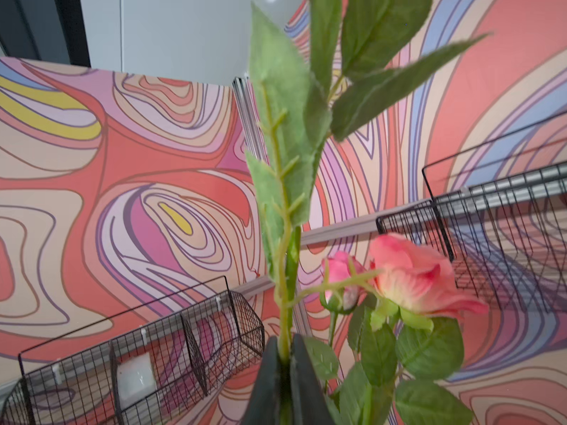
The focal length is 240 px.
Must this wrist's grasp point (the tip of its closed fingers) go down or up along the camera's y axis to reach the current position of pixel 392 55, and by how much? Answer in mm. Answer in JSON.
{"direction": "up", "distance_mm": 101}

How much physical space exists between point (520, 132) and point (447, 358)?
0.977ft

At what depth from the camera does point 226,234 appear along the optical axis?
2.108 feet

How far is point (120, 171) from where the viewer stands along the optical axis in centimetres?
53.4

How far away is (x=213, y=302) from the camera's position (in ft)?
1.815

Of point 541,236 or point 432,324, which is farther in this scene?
point 541,236

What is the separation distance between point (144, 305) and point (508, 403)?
628 mm

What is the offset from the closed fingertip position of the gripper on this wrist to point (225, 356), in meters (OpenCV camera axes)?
(-0.138, 0.275, 0.479)

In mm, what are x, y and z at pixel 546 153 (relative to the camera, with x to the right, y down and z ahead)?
(318, -66, 291)

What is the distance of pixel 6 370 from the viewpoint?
1.261 ft

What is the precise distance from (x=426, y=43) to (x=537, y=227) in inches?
11.46

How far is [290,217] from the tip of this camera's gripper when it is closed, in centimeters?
5.3

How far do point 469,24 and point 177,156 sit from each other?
61.1 centimetres

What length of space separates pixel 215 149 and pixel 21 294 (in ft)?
1.584

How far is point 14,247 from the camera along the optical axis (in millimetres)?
418

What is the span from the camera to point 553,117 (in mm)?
283

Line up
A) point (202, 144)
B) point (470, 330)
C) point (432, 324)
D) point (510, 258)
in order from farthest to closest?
point (202, 144) > point (470, 330) > point (510, 258) > point (432, 324)

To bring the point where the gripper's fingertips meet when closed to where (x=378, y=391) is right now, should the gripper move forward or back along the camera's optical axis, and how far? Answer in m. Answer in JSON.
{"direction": "forward", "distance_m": 0.086}

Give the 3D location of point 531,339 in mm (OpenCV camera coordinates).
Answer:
(334, 160, 323)

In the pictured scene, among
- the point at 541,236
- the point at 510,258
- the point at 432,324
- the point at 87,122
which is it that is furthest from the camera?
the point at 87,122

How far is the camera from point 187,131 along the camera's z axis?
2.105 ft

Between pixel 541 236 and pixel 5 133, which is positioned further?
pixel 5 133

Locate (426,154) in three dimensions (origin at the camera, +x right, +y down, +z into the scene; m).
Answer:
(0.235, -0.090, 0.394)

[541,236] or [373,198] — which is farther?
[373,198]

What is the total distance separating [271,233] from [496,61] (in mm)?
415

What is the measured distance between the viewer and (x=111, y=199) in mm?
513

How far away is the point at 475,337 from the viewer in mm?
374
